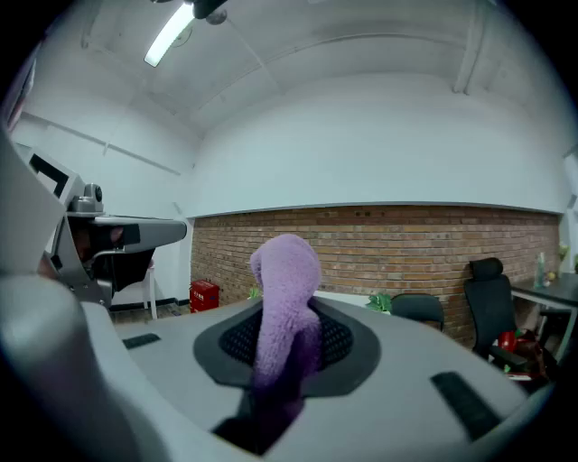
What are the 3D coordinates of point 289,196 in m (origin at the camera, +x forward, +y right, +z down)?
(1.095, -0.006, -0.267)

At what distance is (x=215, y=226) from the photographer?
66.93 inches

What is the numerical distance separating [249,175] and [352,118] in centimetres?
111.6

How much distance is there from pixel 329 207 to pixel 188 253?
2.247 metres

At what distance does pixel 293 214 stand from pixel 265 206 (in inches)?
9.98

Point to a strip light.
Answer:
(170, 35)

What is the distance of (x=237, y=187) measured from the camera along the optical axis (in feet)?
4.539

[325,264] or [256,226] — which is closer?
[325,264]

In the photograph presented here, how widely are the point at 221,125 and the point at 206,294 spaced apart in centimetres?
258.5

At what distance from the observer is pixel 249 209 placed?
4.186ft

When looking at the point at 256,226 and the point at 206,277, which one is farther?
the point at 206,277

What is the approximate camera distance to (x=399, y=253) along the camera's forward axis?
0.816m

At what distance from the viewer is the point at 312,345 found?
7.3 centimetres

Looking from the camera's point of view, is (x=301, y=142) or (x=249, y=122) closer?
(x=301, y=142)

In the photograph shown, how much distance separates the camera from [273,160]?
1217mm

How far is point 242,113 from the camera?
162.1 cm

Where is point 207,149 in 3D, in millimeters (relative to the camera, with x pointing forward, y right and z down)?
(1890, -1397, -1341)

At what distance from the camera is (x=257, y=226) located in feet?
4.512
